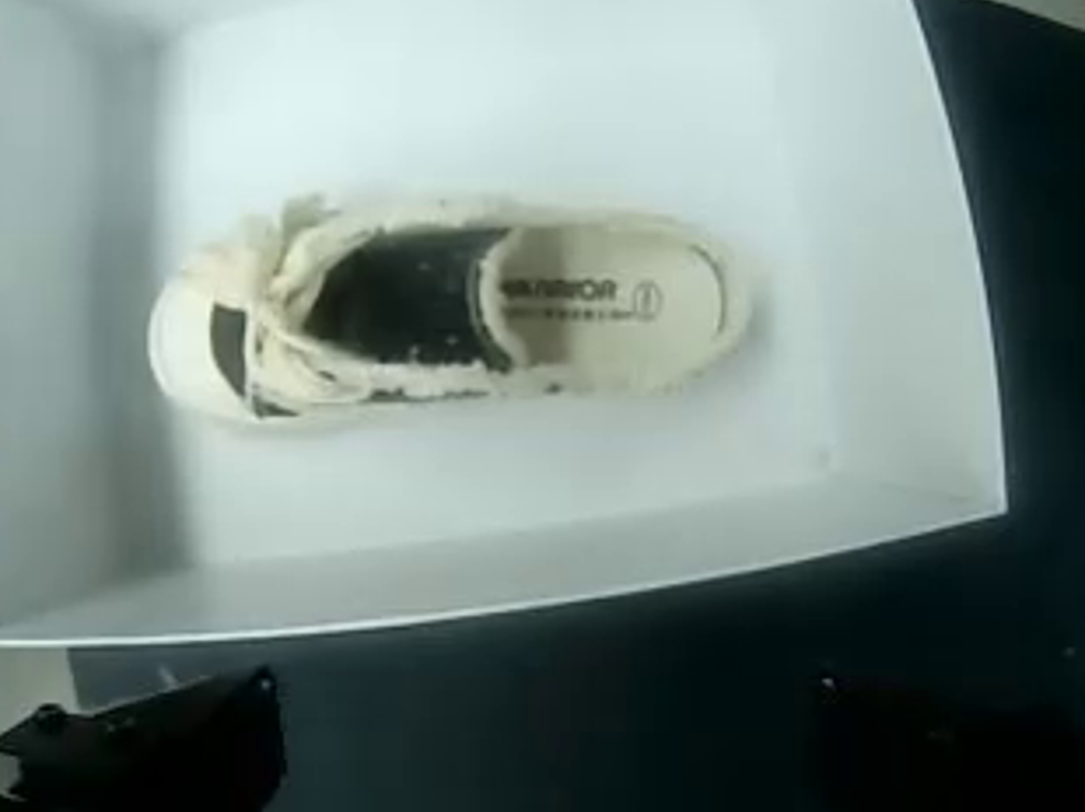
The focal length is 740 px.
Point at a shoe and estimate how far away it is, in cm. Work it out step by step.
Position in the image: (323, 309)
Opposite edges: (439, 204), (454, 396)
Size in the image = √((454 − 439)² + (396 − 204)²) = 193 px
Real size ≈ 6.9 cm
Depth = focal length × real size / size in the image = 740 × 6.9 / 193 = 26.5 cm
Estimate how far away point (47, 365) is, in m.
0.290
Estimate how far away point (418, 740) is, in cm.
34.4
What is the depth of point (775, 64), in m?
0.335
